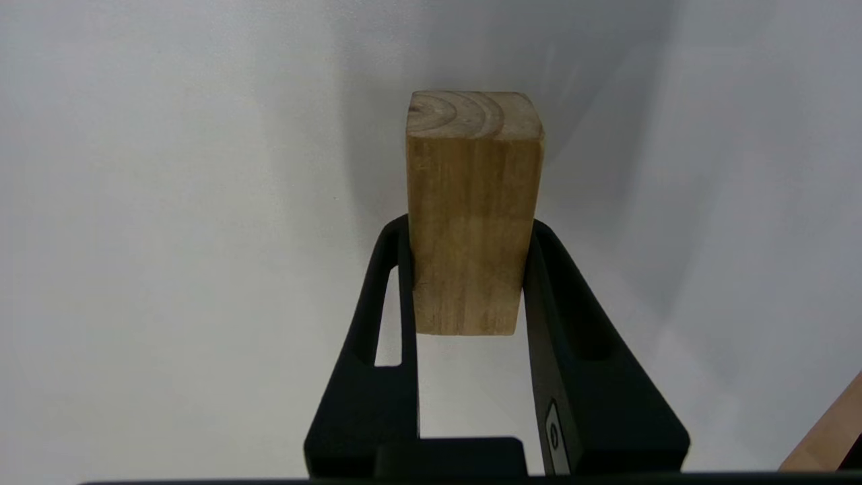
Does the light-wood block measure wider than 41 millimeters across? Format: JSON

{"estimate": false}

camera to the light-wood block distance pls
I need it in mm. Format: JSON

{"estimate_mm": 95}

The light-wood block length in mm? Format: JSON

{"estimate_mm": 63}

